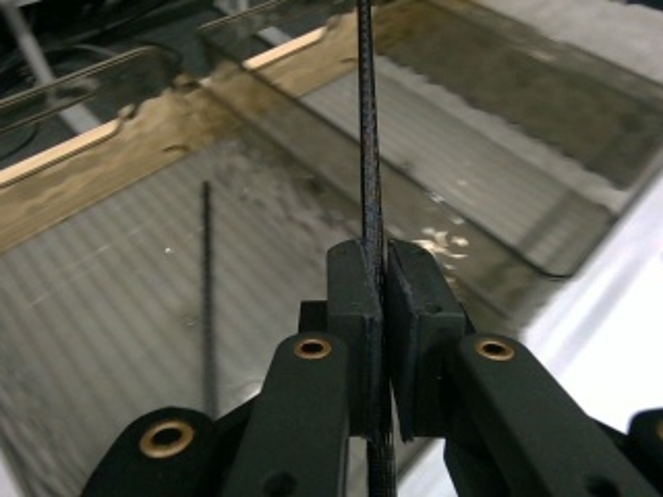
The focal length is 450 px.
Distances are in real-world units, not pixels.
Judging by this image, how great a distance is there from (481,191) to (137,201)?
0.232 m

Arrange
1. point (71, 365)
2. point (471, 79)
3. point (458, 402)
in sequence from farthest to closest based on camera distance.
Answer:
1. point (471, 79)
2. point (71, 365)
3. point (458, 402)

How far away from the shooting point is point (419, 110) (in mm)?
361

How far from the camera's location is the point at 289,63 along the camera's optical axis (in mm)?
355

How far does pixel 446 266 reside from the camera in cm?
22.4

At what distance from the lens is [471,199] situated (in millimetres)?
307

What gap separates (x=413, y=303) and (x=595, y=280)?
24.3 cm

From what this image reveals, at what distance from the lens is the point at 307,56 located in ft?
1.192

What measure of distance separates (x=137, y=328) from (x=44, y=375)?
0.158 ft

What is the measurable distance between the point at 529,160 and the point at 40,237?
33.4 centimetres

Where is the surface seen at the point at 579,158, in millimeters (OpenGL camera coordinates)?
(169, 61, -303)

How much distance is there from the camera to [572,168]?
0.312 metres

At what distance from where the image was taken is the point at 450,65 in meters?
0.343

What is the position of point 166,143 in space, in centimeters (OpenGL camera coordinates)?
(-11.4, 7.3, -31.3)

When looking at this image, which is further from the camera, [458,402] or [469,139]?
[469,139]

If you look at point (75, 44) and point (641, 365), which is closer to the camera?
point (641, 365)

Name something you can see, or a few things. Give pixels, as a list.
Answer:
- thin black stick (369, 156)

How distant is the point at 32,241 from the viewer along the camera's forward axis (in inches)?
10.80
